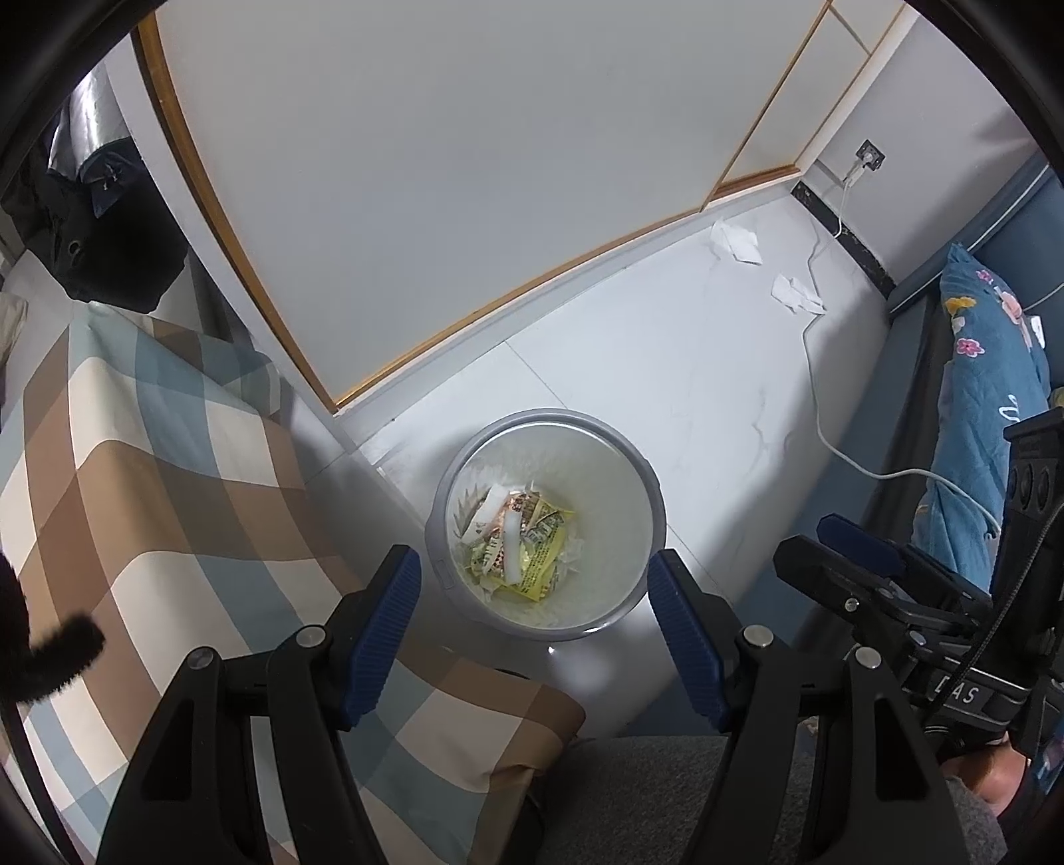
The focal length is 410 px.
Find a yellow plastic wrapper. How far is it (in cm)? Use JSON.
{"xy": [544, 523], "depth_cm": 51.8}
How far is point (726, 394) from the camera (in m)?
0.669
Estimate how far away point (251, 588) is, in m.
0.166
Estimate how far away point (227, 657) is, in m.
0.116
